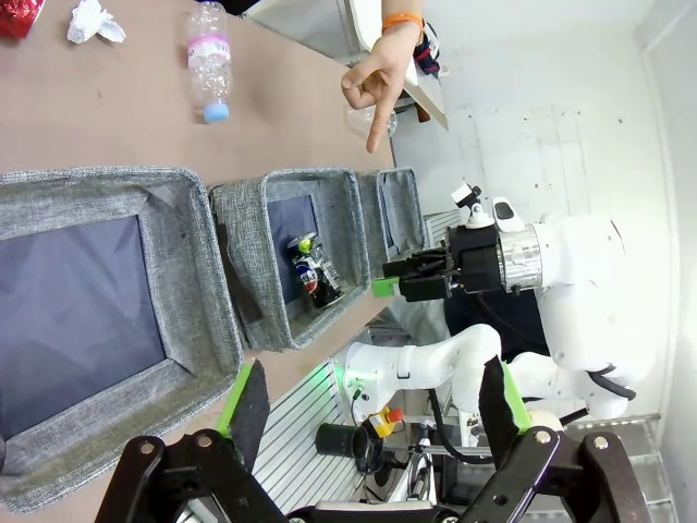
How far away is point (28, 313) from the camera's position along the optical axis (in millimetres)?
253

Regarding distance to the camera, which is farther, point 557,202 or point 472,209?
point 557,202

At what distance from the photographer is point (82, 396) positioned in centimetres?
29.0

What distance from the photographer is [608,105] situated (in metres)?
2.716

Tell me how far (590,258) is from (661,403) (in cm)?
401.1

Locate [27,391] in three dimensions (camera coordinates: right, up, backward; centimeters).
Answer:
(-27.3, -10.4, -24.0)

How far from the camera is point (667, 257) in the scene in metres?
2.745

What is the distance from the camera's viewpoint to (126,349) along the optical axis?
34.4 cm

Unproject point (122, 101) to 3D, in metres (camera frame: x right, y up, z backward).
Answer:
(-0.249, 0.181, -0.353)

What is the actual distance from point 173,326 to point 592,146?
3.550 metres

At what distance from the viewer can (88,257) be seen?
0.314 m

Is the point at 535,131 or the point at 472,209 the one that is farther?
the point at 535,131

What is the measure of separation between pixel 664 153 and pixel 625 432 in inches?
106.95

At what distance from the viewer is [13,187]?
0.204m

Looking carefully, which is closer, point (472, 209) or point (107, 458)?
point (107, 458)

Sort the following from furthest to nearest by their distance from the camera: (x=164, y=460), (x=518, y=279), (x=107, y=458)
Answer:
(x=518, y=279), (x=107, y=458), (x=164, y=460)

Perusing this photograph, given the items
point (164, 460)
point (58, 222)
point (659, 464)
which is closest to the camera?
point (164, 460)

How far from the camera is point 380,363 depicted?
0.988 meters

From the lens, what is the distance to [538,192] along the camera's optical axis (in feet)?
10.482

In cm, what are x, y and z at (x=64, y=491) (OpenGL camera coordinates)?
(-20.6, -16.0, -19.5)

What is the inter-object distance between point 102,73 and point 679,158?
367.2 centimetres

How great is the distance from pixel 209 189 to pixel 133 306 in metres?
0.186

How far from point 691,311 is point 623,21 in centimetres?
259.0
